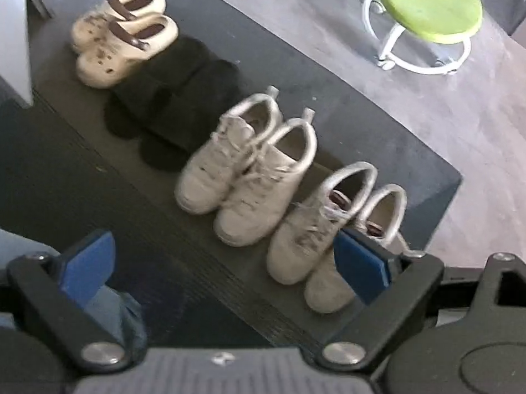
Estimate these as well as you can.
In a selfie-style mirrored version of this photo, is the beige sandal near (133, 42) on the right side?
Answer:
yes
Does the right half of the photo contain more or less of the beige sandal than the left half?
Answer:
less
